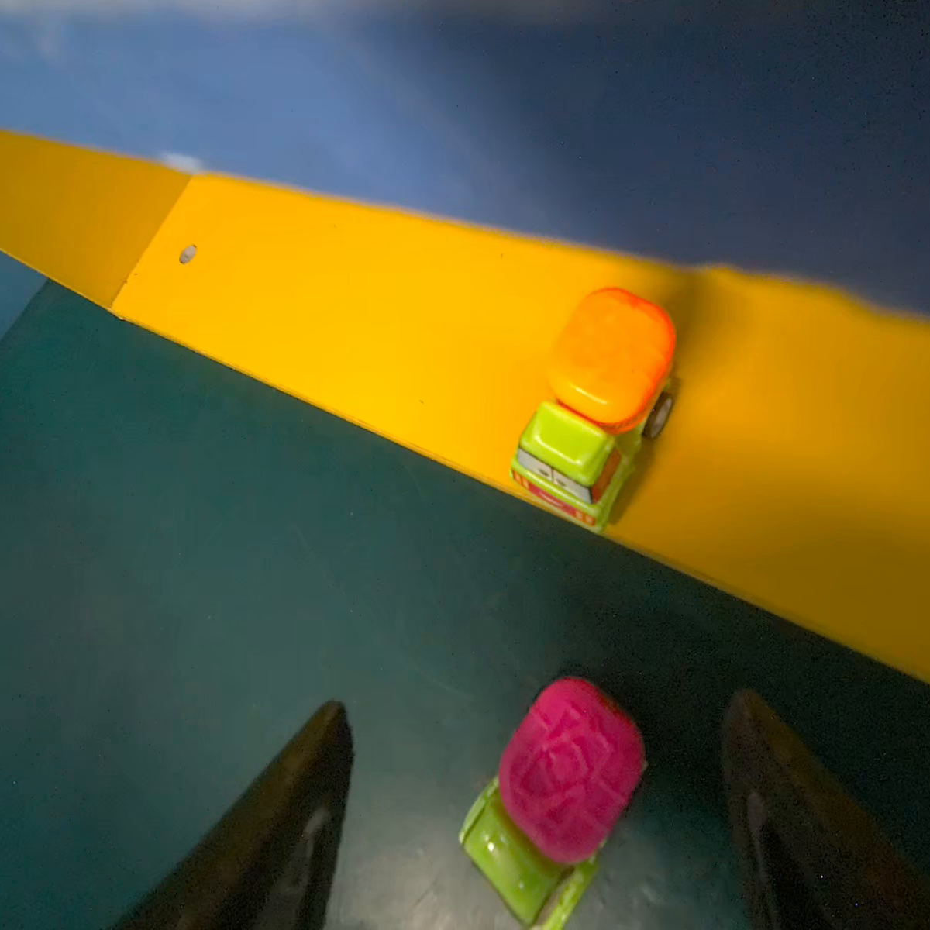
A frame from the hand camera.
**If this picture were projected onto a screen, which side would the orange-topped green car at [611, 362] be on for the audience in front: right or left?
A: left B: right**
B: right

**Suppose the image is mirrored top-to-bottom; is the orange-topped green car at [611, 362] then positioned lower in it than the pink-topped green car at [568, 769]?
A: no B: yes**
B: yes

